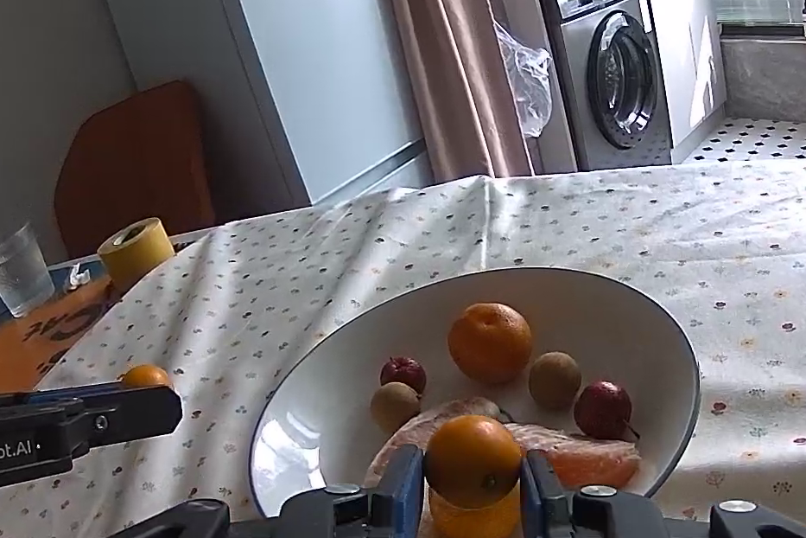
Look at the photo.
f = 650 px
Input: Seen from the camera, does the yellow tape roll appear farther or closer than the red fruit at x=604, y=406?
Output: Farther
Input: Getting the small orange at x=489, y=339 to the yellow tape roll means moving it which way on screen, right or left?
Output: Left
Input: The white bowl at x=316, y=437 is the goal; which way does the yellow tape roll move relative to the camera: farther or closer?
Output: Closer
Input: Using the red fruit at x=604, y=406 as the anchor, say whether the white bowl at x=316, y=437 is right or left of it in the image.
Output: Left
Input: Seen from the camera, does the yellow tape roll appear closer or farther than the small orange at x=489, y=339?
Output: Farther
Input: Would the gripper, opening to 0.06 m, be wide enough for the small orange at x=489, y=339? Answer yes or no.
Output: Yes
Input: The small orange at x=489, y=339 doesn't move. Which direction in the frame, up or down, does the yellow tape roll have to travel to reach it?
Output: Down
